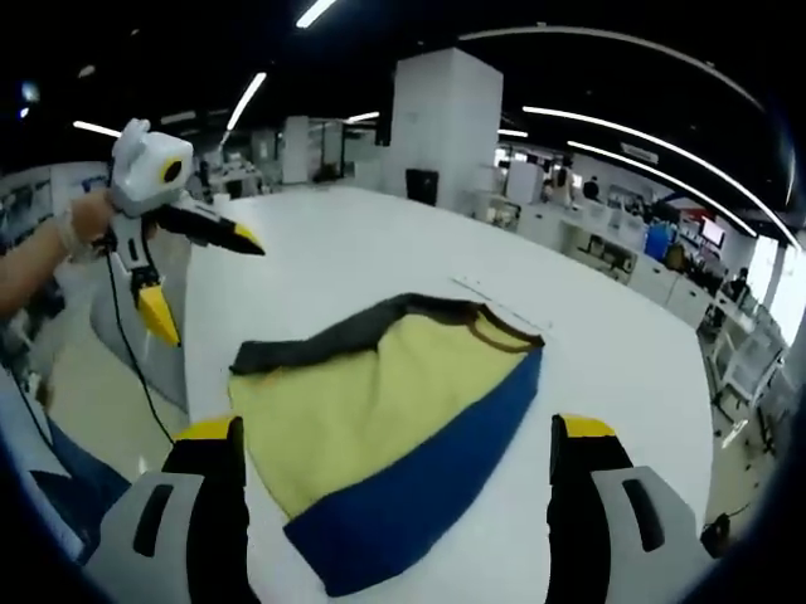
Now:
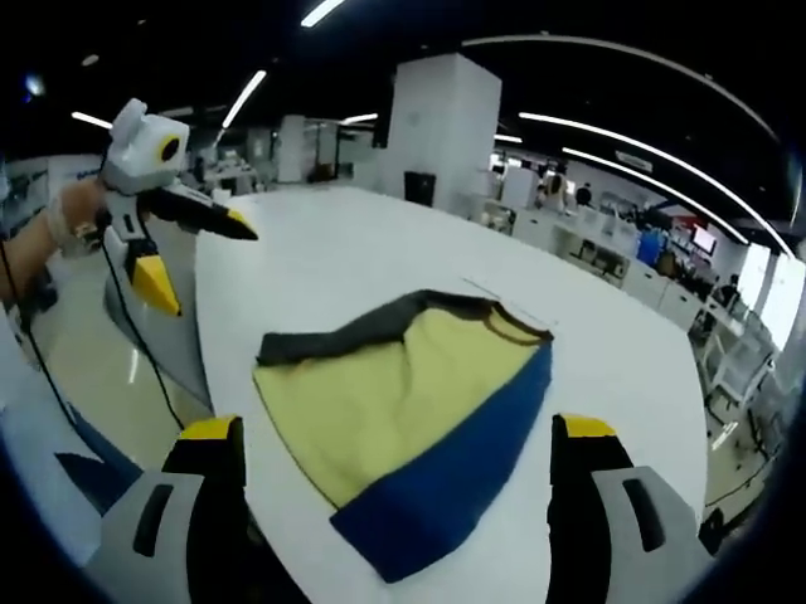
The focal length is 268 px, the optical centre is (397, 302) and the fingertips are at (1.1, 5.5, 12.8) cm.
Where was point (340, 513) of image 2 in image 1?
[293, 523]
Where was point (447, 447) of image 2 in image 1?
[415, 459]
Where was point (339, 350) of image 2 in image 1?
[310, 359]
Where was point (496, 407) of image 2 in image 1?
[474, 418]
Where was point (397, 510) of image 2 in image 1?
[353, 522]
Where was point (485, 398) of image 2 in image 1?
[461, 409]
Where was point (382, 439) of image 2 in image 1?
[344, 451]
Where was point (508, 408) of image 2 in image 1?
[487, 419]
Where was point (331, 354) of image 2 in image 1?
[302, 363]
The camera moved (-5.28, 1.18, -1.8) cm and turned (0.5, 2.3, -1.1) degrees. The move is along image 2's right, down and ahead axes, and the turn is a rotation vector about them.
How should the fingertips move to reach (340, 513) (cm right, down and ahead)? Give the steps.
In image 1: (293, 523)
Lens distortion: too large to triangulate
Depth by eye ≈ 17.6 cm
Right of the camera ≈ -5.0 cm
Down from the camera ≈ 18.4 cm
From the fingertips = (right, down, depth) − fingertips = (-5.0, 18.4, 17.6) − (1.1, 5.5, 12.8) = (-6.1, 12.9, 4.8) cm
If I closed now, would that point be between the fingertips? no
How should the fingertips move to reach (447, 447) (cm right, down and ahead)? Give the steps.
In image 1: (415, 459)
Lens distortion: too large to triangulate
Depth by eye ≈ 23.8 cm
Right of the camera ≈ 5.1 cm
Down from the camera ≈ 14.6 cm
From the fingertips = (right, down, depth) − fingertips = (5.1, 14.6, 23.8) − (1.1, 5.5, 12.8) = (4.0, 9.1, 11.0) cm
If I closed now, would that point be between the fingertips? no
